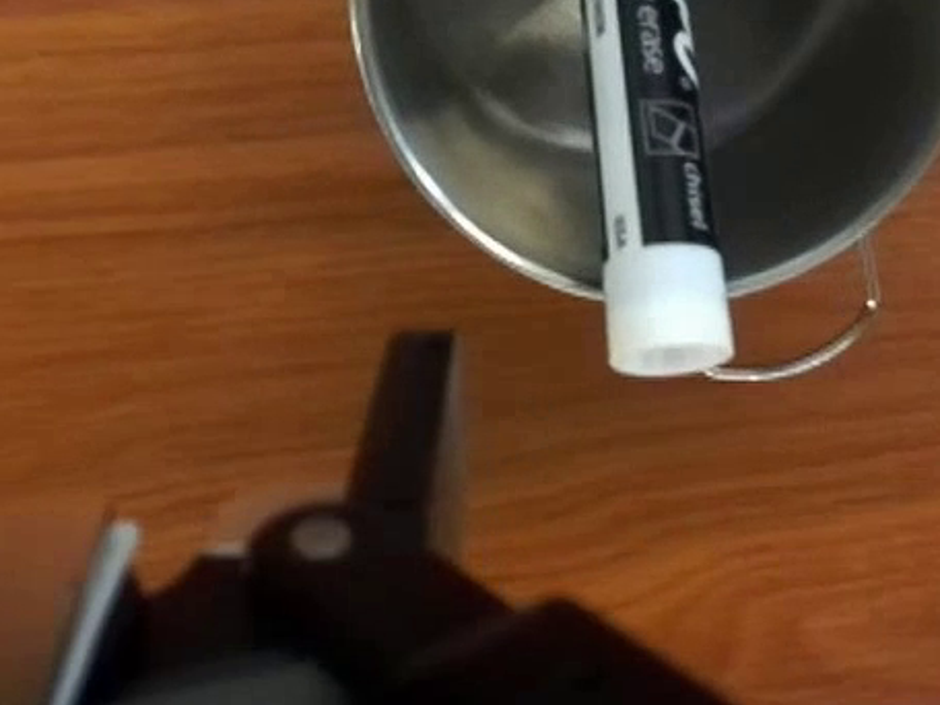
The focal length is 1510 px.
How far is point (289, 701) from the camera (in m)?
0.110
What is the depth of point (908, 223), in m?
0.314
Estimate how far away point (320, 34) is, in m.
0.289
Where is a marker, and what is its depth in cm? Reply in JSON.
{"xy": [664, 266], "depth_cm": 18.9}
